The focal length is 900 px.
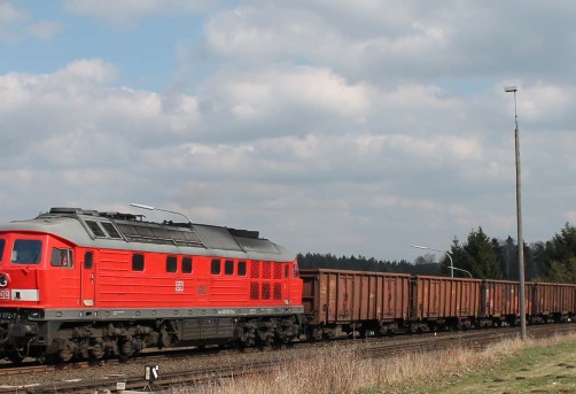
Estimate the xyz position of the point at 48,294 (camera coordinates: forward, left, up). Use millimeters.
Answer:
(23823, 6399, -2623)

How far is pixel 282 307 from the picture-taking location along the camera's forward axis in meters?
35.2

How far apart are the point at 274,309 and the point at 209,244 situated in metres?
4.82

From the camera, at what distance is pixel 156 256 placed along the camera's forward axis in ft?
91.3

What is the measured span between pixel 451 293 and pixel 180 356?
21219mm

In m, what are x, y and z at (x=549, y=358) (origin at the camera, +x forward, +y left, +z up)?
(28.38, -8.24, -5.14)

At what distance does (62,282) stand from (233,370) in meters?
5.23

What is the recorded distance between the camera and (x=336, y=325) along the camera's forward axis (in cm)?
3994

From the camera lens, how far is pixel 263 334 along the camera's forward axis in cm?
3415

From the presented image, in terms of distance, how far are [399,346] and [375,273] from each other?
9175 mm

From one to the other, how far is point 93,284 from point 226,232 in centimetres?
886

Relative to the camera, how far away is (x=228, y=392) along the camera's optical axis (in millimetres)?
16547

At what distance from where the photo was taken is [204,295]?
30.5 meters

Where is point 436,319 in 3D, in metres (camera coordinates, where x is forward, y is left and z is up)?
(46.80, -7.73, -6.44)

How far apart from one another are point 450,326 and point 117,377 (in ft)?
107

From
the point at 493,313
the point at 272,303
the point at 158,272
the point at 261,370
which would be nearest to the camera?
the point at 261,370

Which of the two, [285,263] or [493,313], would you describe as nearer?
[285,263]

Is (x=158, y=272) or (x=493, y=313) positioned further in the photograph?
(x=493, y=313)

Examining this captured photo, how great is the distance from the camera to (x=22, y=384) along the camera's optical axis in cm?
2052

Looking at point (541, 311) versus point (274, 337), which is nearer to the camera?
point (274, 337)

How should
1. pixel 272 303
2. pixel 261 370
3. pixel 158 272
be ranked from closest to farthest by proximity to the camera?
pixel 261 370, pixel 158 272, pixel 272 303

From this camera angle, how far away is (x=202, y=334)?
30.5m

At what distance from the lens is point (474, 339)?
125ft
